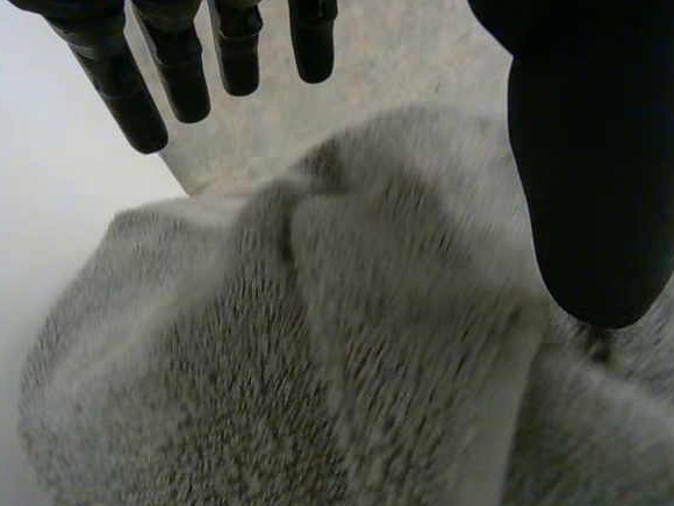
- What is the depth value of point (301, 91) in inches? A rough figure will do. Digits only.
= 23
- What's the depth of point (332, 123) in this frame in inches? A rough figure will do. Digits only.
= 24
- I want to know how far point (365, 25) is from point (332, 123). Answer in inches. A rough figure will do. Digits only.
= 5
- distance camera point (356, 108)
Answer in inches. A rough figure will do. Digits only.
= 24
